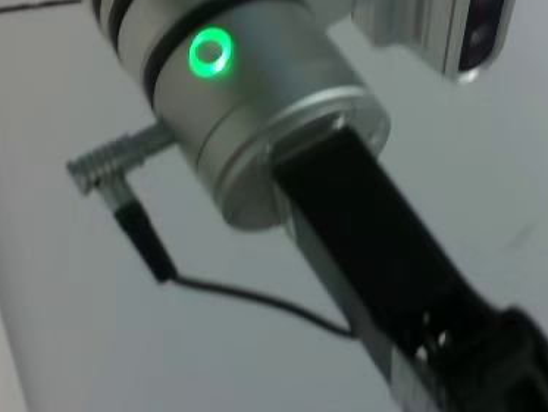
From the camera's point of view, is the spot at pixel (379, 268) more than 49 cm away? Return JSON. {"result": false}
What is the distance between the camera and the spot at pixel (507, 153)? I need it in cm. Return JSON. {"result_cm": 69.9}
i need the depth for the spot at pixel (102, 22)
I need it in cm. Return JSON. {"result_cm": 26.2}
